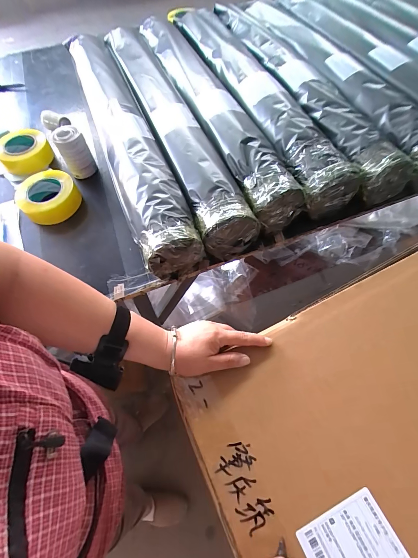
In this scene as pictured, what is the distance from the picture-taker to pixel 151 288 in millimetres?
542

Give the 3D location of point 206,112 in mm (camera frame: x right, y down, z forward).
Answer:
(-8, -476, 783)

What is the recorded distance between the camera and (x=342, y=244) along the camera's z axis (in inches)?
44.26

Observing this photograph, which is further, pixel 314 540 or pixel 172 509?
pixel 172 509

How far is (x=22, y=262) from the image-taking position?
30.1 centimetres

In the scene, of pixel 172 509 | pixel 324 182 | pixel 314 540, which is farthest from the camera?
pixel 172 509

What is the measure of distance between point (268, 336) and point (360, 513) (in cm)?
22.5

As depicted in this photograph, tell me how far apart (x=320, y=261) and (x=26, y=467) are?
45.66 inches

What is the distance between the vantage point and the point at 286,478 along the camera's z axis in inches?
13.19

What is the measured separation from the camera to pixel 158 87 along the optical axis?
708mm

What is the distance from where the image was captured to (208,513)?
1022 mm

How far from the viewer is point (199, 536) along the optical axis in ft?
3.20

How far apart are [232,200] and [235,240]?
7.2cm

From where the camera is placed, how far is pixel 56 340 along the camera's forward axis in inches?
13.10

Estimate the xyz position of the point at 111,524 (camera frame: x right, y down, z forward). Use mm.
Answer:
(-144, 363, 404)

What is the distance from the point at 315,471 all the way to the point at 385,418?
0.11m

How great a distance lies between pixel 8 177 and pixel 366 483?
973 mm

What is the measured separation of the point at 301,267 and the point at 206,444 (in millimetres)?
938

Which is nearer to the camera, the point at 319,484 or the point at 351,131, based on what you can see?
the point at 319,484

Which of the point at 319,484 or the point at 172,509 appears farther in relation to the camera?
the point at 172,509

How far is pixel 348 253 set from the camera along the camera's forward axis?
1105mm

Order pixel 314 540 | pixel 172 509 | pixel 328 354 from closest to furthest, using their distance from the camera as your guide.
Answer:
pixel 314 540 → pixel 328 354 → pixel 172 509

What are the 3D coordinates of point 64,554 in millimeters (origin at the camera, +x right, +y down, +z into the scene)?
(-111, 212, 211)
